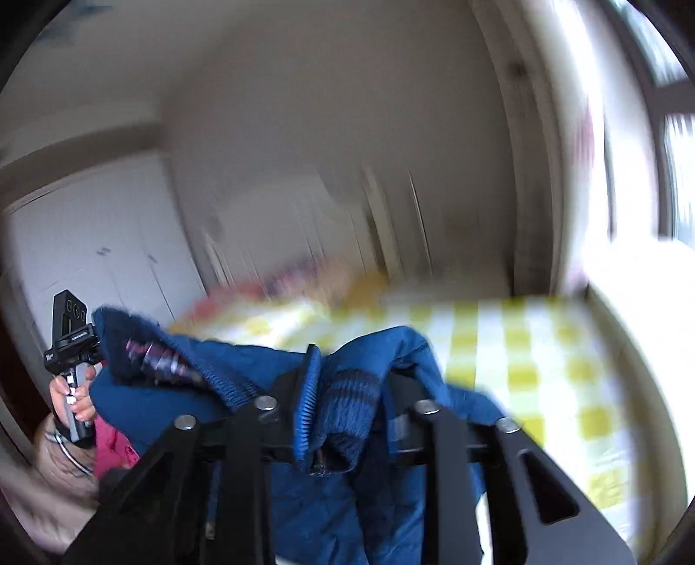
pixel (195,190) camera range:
187 cm
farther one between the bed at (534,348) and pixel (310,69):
pixel (310,69)
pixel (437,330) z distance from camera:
55 cm
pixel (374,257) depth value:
141 cm
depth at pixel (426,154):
110 cm
